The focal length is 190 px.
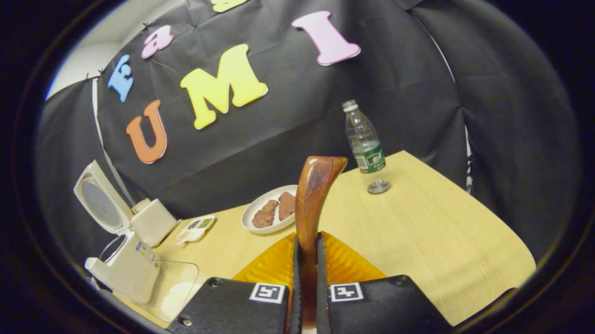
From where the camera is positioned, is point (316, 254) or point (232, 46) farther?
point (232, 46)

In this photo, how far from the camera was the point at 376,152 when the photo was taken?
0.346 metres

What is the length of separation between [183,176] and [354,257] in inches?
33.46

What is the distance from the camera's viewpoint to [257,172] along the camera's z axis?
70.3cm

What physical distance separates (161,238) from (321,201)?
0.811m

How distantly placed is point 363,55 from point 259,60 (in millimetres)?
391

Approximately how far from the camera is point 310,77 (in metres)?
0.570

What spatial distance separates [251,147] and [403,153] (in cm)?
53.2

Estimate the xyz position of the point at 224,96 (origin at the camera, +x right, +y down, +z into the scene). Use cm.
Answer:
(-29.0, -31.2, 63.2)

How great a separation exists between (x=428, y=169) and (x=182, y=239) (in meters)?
0.790

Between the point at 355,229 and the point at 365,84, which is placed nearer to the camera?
the point at 355,229

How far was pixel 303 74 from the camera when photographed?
57.1 cm

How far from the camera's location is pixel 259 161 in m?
0.687

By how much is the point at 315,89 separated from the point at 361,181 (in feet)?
1.257

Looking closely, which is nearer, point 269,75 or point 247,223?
point 247,223

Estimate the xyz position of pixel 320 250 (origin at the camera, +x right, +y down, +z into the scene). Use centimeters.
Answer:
(1.5, 6.2, 10.7)

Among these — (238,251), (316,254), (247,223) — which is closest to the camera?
(316,254)

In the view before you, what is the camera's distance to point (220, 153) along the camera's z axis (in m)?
0.693

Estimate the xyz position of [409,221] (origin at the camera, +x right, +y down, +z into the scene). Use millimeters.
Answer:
(189, 107, 256)

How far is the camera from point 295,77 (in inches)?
22.80

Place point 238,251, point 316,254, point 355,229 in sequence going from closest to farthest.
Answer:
point 316,254
point 355,229
point 238,251

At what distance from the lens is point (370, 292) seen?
56mm

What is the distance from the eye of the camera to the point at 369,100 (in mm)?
579
